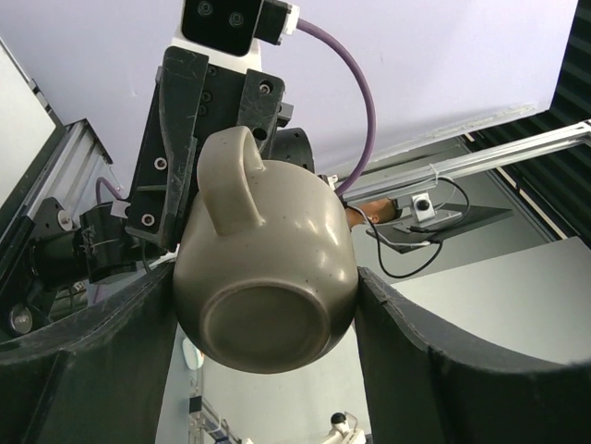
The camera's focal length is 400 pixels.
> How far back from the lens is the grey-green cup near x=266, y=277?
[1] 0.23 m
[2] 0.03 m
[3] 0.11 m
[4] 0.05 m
3
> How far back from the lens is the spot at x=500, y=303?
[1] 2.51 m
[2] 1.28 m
1
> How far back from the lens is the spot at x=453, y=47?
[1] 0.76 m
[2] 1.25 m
1
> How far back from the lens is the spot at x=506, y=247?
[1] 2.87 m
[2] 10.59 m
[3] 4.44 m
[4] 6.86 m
1
